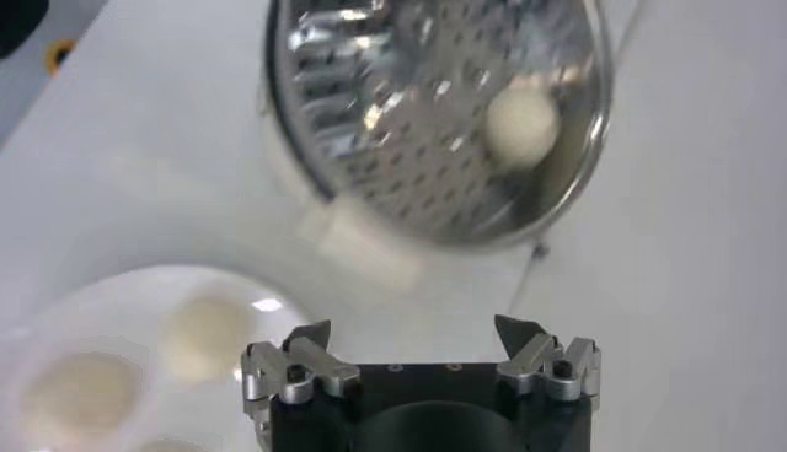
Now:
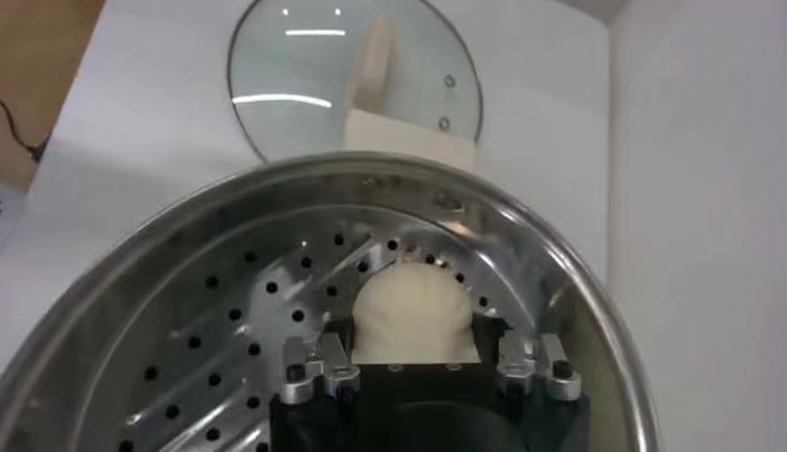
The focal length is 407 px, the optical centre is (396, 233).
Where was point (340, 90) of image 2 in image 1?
out of view
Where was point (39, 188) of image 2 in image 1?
out of view
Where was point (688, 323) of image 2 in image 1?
[624, 178]
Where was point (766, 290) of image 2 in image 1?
[682, 156]
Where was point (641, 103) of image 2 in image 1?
[653, 37]
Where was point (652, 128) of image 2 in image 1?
[653, 55]
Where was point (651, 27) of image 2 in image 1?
out of view
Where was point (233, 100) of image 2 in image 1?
out of view
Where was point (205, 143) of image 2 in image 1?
out of view
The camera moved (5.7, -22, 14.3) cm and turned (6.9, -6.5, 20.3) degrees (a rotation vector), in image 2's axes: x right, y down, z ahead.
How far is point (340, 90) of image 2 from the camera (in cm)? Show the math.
In image 1: out of view, so can't triangulate
Estimated depth ≈ 44.6 cm
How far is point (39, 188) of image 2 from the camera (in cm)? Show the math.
In image 1: out of view, so can't triangulate
Estimated depth ≈ 34.7 cm
